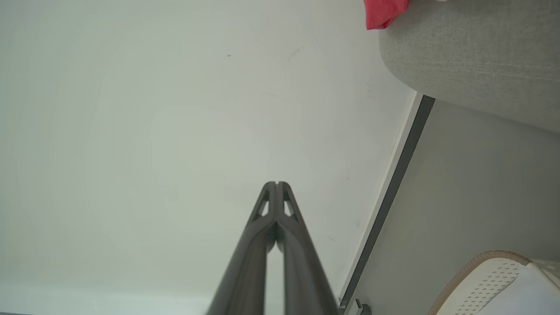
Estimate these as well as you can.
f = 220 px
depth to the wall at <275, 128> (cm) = 62.2
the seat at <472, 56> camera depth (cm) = 17.6
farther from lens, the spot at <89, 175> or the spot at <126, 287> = spot at <126, 287>
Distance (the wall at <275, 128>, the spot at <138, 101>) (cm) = 38.1
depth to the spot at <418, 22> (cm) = 22.2
